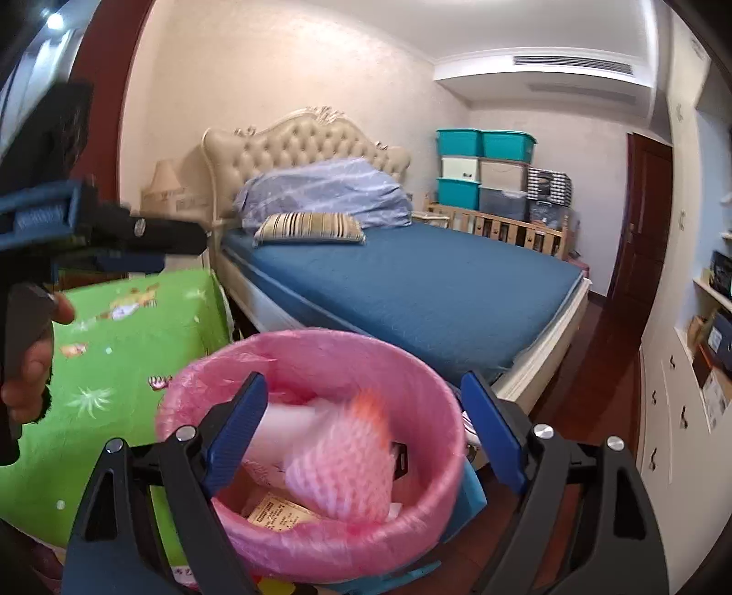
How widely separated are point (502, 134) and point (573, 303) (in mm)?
2289

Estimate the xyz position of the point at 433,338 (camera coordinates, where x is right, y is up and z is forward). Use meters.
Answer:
(0.149, -0.080, 0.610)

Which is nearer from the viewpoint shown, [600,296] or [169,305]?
[169,305]

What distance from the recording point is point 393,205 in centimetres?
207.1

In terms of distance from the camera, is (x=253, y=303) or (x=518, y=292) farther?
(x=253, y=303)

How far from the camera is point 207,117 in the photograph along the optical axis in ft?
5.076

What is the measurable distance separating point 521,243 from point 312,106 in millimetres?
2456

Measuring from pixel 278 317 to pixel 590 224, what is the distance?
3.558m

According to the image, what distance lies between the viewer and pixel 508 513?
0.667m

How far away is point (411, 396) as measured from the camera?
0.268 meters

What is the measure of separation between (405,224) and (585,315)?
7.039ft

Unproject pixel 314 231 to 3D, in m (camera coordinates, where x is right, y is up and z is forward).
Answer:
(-0.246, 0.340, 1.333)

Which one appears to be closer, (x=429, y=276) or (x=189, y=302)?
(x=189, y=302)

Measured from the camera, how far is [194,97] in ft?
4.616

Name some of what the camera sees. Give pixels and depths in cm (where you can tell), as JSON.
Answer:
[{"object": "yellowish paper slip", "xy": [280, 508]}, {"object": "blue sheet", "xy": [433, 284], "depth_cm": 91.9}, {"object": "green cartoon play mat", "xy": [115, 358]}, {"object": "pink bag", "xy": [425, 366], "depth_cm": 25.2}]

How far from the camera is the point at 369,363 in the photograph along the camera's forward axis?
295 millimetres

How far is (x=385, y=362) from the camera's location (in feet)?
0.934

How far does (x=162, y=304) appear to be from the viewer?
1.246 feet
